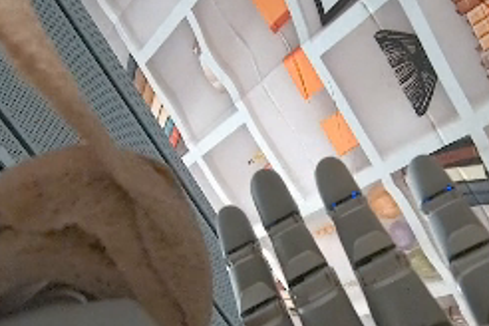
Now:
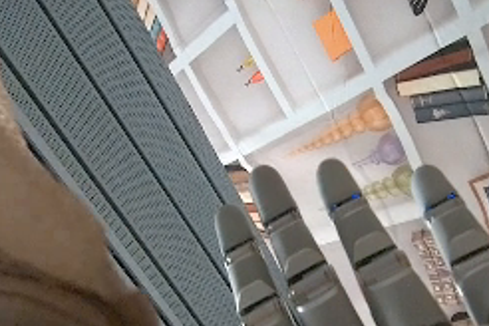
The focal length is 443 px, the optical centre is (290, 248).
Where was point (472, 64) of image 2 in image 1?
[477, 160]
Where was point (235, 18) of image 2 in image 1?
[245, 118]
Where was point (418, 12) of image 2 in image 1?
[421, 114]
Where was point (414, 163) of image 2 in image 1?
[425, 246]
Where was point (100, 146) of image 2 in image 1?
hidden
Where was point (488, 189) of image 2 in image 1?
out of view
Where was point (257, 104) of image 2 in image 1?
hidden
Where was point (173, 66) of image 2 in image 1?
[187, 159]
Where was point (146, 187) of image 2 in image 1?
hidden
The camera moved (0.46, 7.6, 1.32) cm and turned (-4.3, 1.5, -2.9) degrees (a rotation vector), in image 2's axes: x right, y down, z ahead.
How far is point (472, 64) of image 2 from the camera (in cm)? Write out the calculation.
Same point in image 1: (477, 160)
Lens distortion: small, but non-square pixels can throw off triangulation
Depth by eye ≈ 55.8 cm
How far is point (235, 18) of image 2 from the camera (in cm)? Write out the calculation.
Same point in image 1: (245, 118)
Lens distortion: small, but non-square pixels can throw off triangulation
Depth by eye ≈ 68.9 cm
